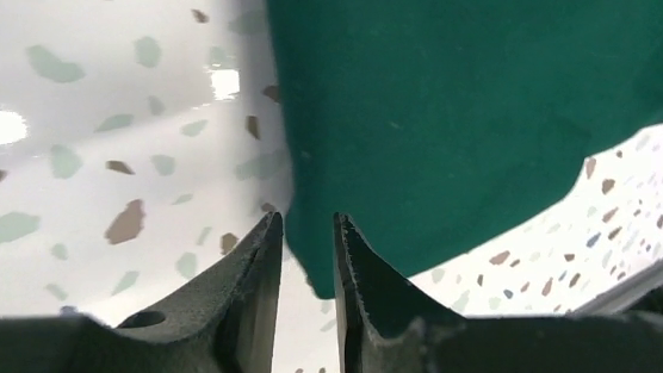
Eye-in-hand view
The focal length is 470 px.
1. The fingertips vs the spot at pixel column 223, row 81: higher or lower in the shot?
lower
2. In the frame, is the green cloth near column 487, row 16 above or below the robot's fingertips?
above
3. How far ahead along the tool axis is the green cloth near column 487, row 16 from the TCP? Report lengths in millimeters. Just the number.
107
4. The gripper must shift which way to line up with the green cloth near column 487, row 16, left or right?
right
